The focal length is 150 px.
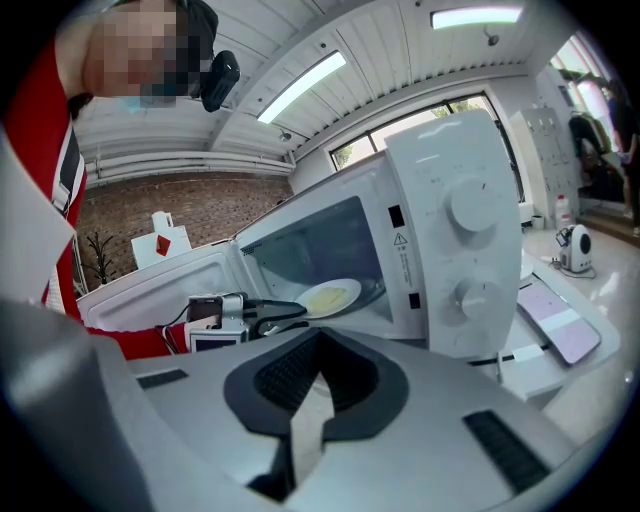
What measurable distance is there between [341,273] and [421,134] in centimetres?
40.5

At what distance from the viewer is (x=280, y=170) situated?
271.6cm

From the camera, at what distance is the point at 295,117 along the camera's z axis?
180.4cm

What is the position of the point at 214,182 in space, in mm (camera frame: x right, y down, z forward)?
(-1553, -1004, 1819)

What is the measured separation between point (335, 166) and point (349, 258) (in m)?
2.849

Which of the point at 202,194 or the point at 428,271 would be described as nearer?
the point at 428,271

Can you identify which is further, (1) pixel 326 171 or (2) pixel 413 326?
(1) pixel 326 171

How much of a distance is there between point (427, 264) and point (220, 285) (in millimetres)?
321

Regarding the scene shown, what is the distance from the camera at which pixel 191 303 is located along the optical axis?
0.174 metres

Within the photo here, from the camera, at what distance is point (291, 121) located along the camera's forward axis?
1.861 meters

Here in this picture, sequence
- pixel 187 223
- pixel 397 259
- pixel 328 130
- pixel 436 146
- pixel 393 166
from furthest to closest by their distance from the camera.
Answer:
pixel 328 130 > pixel 187 223 > pixel 397 259 > pixel 393 166 > pixel 436 146

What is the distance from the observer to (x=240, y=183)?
2170 millimetres

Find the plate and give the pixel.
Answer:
[330, 297]

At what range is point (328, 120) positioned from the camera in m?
2.099

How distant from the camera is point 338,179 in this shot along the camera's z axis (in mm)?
134

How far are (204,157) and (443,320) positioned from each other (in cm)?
246.1

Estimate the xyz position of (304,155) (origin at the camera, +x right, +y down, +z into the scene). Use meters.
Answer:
(-0.344, -1.972, 2.792)

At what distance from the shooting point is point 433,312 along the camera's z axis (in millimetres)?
111
